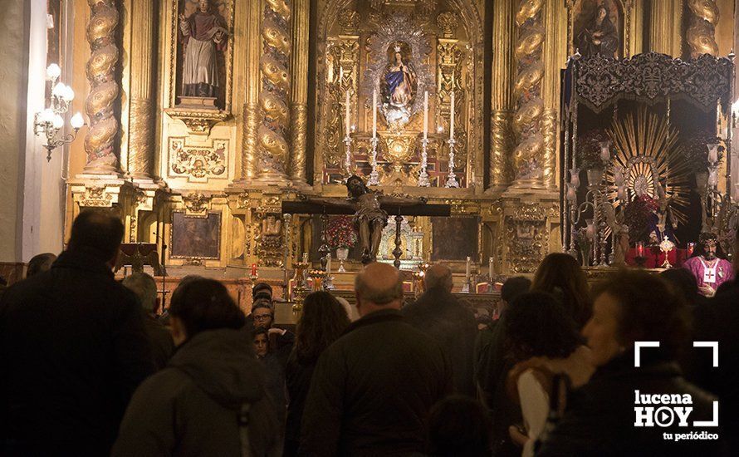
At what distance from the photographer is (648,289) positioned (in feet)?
9.97

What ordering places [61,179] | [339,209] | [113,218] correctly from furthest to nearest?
1. [61,179]
2. [339,209]
3. [113,218]

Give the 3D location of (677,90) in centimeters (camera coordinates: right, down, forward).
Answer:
(469, -210, 1569)

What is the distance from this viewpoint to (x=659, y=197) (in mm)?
15609

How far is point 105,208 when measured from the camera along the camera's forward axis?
1775 centimetres

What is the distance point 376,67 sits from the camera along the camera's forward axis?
2041 centimetres

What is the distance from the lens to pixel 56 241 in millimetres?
17891

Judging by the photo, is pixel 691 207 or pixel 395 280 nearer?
pixel 395 280

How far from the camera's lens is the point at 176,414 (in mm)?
3346

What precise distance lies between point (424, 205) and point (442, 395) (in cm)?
1033

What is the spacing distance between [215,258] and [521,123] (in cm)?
619

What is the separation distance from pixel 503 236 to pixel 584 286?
13.8 metres

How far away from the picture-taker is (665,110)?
54.8 feet

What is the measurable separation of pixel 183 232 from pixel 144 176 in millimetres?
1276

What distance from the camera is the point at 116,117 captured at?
1870 centimetres

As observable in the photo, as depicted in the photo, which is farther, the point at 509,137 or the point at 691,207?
the point at 509,137

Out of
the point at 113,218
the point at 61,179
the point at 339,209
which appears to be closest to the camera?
the point at 113,218

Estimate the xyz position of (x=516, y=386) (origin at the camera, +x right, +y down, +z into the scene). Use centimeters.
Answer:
(59, 64, 417)

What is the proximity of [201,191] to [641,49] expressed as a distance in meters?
8.87

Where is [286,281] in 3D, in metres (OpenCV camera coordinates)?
(-1.23, 0.79, 15.42)

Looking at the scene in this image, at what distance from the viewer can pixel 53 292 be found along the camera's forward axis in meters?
4.35

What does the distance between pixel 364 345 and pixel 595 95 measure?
39.8ft

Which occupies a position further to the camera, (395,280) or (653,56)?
(653,56)
